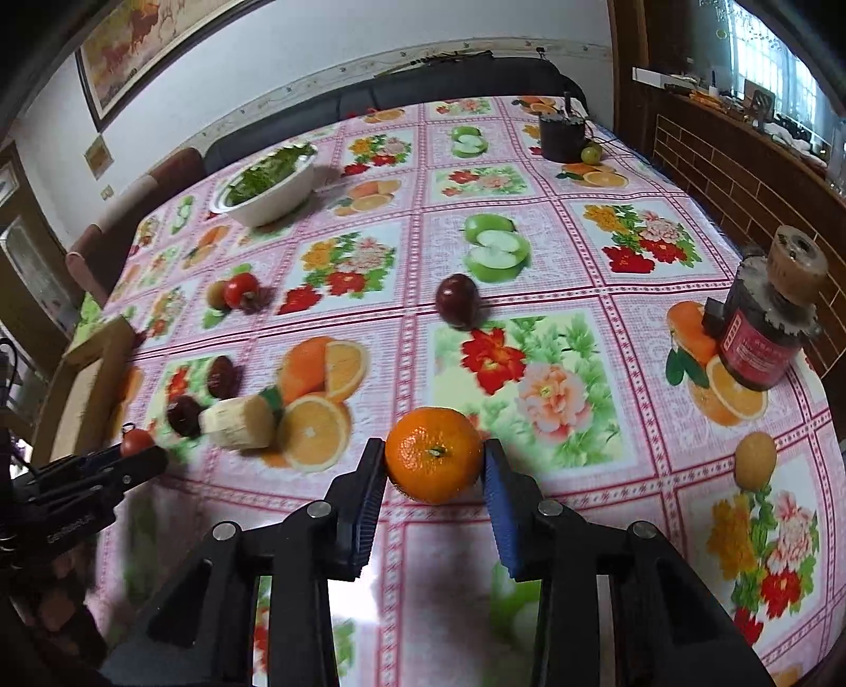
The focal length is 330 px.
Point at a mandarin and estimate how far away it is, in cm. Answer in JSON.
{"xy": [434, 461], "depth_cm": 10.0}
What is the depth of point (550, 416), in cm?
14.5
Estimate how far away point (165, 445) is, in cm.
17.4
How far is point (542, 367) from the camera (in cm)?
16.1
